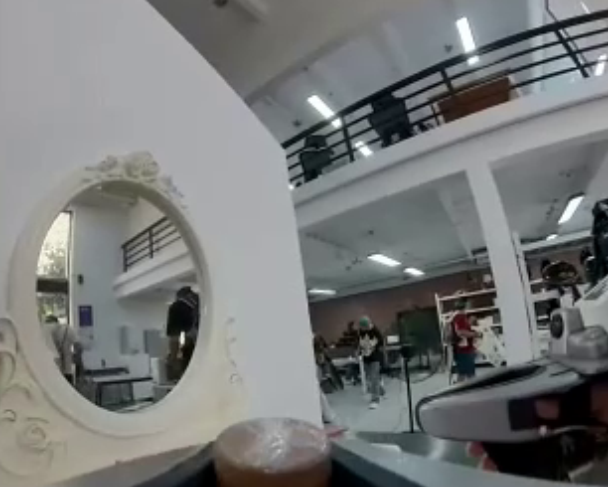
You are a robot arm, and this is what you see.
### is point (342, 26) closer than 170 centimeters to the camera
no

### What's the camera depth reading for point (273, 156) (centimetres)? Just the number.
146

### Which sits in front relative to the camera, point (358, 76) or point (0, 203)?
point (0, 203)

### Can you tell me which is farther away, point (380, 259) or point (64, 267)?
point (380, 259)

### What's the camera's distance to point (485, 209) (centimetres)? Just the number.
254

